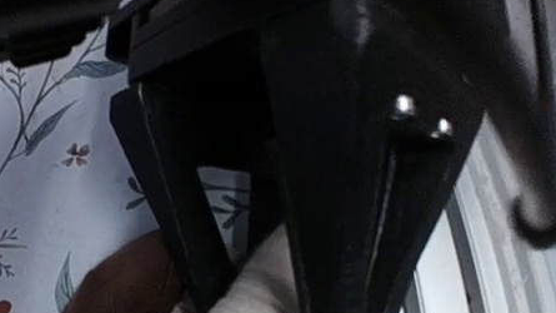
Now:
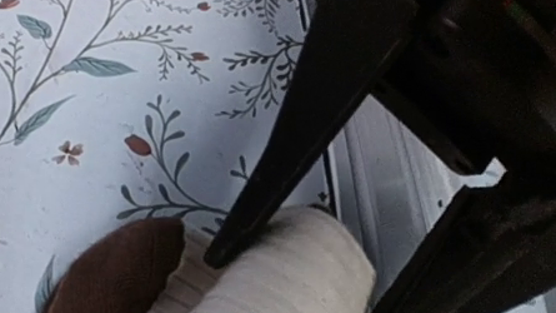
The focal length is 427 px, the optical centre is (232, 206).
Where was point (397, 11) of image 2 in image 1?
moved
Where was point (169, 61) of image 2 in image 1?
hidden
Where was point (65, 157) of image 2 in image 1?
[73, 159]
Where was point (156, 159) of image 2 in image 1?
hidden
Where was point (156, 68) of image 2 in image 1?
hidden
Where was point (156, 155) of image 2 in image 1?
hidden
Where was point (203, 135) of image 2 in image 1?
hidden
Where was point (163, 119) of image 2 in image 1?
hidden
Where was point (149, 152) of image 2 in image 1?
hidden
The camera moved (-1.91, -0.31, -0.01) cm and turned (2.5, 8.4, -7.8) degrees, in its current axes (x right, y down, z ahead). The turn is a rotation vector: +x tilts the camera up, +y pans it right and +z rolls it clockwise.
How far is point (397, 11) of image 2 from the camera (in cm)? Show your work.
Same point in image 1: it moved, so can't triangulate
Depth ≈ 7.6 cm
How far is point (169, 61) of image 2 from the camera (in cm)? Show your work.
Same point in image 1: hidden, so can't triangulate
Depth ≈ 17.9 cm
